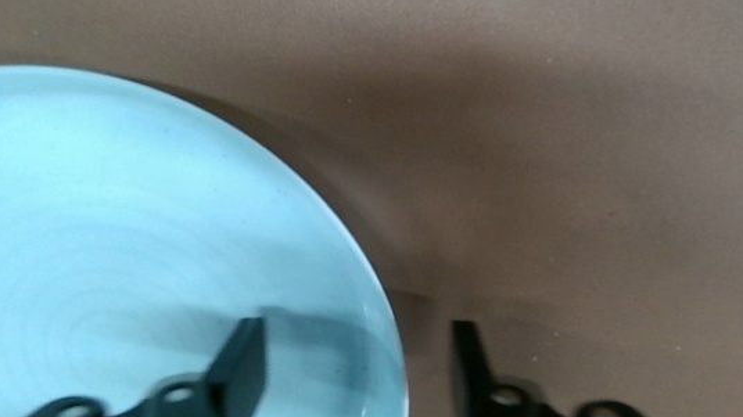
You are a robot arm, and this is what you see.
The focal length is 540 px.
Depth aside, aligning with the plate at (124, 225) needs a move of 68 mm left and 40 mm up.
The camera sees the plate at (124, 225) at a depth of 154 mm.
